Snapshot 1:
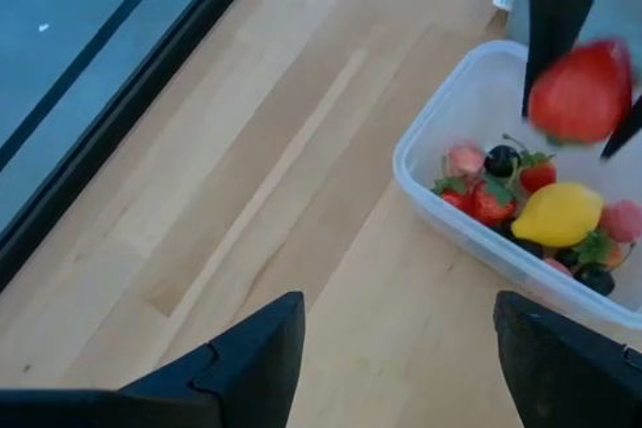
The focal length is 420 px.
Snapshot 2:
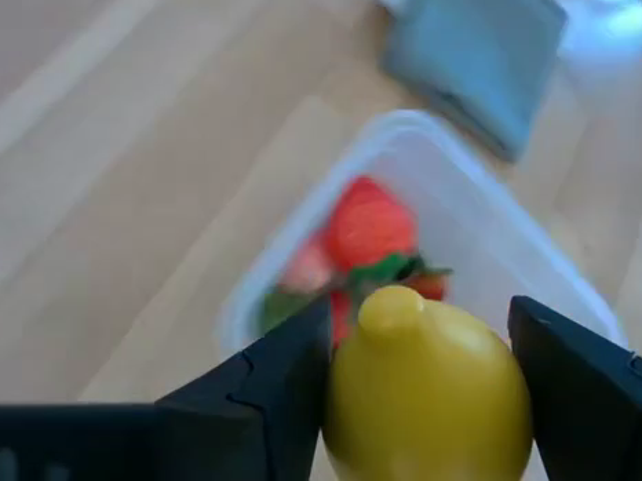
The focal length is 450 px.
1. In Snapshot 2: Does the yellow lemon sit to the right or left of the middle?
Right
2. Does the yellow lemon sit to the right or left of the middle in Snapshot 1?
Right
